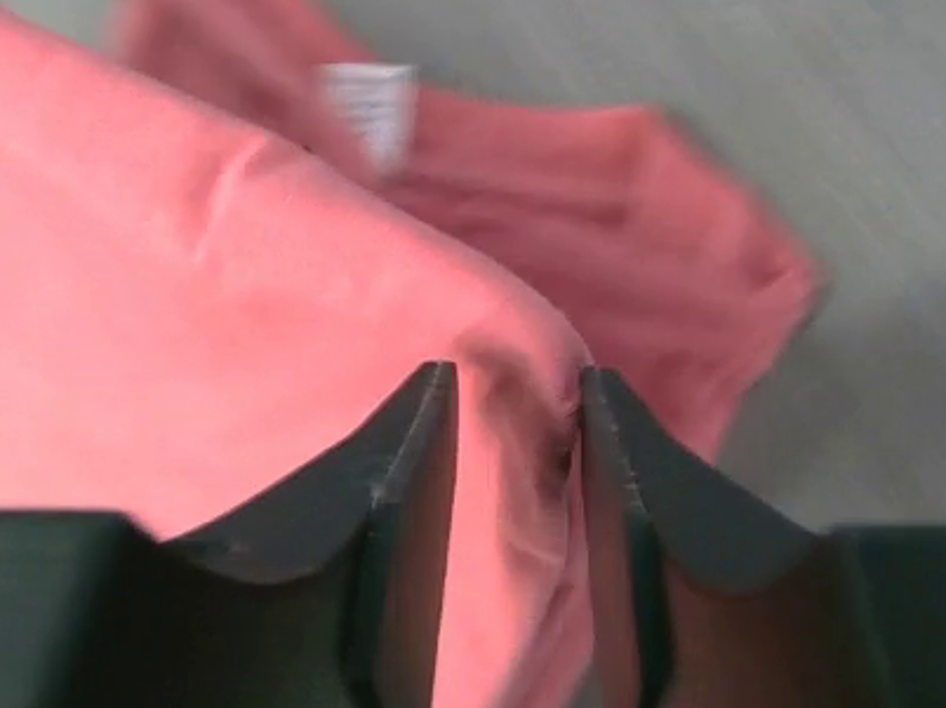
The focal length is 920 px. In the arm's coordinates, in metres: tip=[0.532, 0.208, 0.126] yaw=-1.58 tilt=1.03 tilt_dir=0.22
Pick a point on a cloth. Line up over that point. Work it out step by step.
Cloth: at (147, 278)
Spot straight below the gripper: (513, 387)
Offset right in the picture ≈ -0.109 m
Offset up in the picture ≈ 0.025 m
Picture right, in the arm's axes = (cos(yaw), sin(yaw)) = (cos(-1.58), sin(-1.58)) = (-0.009, -1.000)
Picture up, in the arm's axes = (-sin(yaw), cos(yaw)) = (1.000, -0.009)
Move = offset right × picture right + offset up × picture up = -0.109 × (-0.009, -1.000) + 0.025 × (1.000, -0.009) = (0.026, 0.109) m
Target = tip + move = (0.532, 0.208) + (0.026, 0.109) = (0.558, 0.317) m
Distance to move = √(0.026² + 0.109²) = 0.112 m
Already lined up (within 0.02 m)? 0.112 ≥ 0.02, so no
